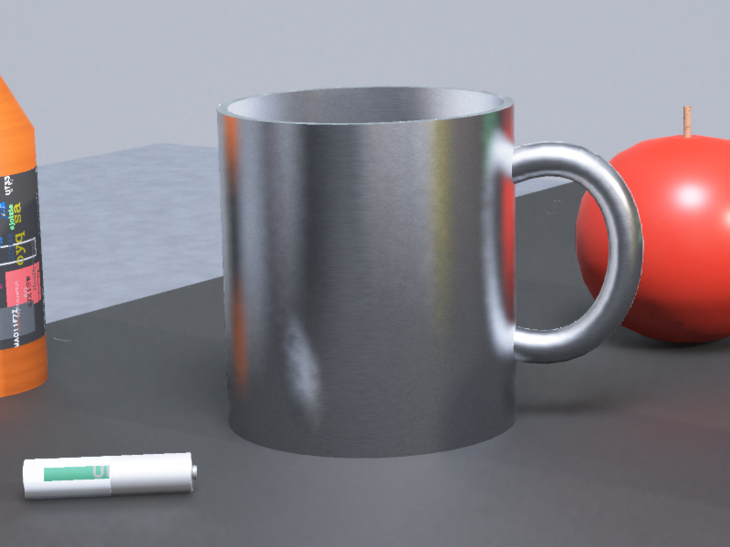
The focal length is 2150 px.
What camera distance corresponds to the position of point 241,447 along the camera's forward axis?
609 mm

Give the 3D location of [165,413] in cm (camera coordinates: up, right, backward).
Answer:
(-4.2, -6.0, -64.6)

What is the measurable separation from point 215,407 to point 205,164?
5.88 meters

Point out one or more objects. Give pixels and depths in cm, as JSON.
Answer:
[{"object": "battery", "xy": [108, 476], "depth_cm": 56.2}]

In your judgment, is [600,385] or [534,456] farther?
[600,385]

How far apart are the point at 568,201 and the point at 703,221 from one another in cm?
30.8

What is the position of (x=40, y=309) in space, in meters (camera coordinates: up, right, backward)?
(-0.011, -0.103, -0.681)

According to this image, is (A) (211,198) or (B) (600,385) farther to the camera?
(A) (211,198)

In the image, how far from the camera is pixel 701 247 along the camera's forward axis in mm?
680

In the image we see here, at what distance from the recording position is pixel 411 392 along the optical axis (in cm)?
59.3

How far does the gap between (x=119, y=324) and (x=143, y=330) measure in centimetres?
1.4

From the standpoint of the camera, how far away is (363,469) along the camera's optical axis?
58.6cm

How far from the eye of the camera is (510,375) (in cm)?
61.9

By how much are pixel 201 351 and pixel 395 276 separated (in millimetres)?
152

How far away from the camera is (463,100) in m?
0.65

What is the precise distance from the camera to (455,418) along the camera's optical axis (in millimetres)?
600

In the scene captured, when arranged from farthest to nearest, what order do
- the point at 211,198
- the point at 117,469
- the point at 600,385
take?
the point at 211,198, the point at 600,385, the point at 117,469

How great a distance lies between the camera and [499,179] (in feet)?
1.97
